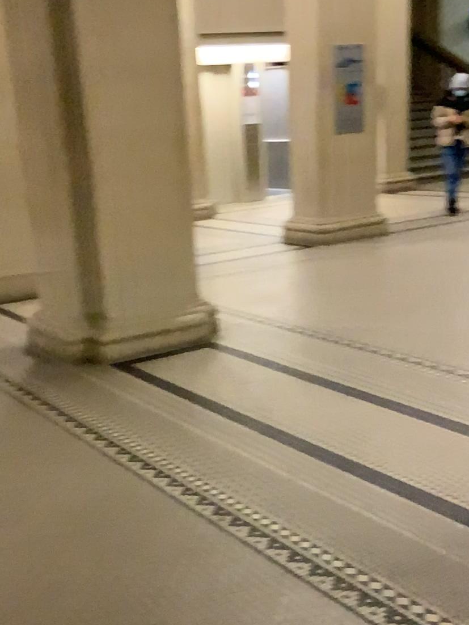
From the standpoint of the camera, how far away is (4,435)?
4.52 meters

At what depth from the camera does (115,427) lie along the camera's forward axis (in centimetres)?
457

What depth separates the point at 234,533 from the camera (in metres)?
3.34

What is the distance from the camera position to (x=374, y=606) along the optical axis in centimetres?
279

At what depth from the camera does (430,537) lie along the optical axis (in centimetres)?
322

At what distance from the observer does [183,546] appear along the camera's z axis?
3261mm

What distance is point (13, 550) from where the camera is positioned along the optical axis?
129 inches
